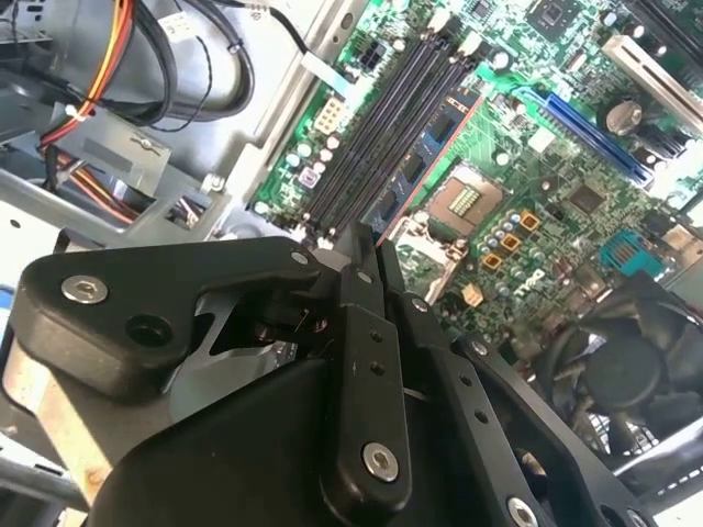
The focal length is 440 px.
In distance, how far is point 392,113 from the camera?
0.847 feet

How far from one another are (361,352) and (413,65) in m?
0.209

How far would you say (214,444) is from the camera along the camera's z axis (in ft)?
0.201

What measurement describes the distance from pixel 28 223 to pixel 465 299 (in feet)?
0.869

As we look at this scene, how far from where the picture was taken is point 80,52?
0.258 meters

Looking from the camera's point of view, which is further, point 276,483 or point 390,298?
point 390,298

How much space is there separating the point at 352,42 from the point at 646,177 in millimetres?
200

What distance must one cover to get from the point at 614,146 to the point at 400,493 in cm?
27.4

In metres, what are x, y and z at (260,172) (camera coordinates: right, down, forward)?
(-0.060, -0.061, 0.293)

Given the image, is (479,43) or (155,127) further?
(155,127)

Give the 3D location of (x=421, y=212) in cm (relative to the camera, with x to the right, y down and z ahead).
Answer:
(4.8, -3.4, 29.5)

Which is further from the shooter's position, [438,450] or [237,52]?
[237,52]

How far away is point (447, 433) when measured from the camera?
0.255 feet

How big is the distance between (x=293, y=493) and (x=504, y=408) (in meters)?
0.060

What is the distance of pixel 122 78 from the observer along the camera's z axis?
0.869 ft

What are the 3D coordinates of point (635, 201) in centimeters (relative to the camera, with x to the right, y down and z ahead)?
(19.2, -4.1, 28.9)

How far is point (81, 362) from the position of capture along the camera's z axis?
6.4cm

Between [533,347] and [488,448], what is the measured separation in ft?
0.908

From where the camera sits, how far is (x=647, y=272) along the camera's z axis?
253 mm

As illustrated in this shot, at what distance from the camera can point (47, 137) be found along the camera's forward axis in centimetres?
22.5

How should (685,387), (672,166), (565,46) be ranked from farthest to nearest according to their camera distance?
(672,166), (565,46), (685,387)

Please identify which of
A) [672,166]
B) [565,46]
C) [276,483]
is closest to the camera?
[276,483]

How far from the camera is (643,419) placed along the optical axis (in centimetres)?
21.4
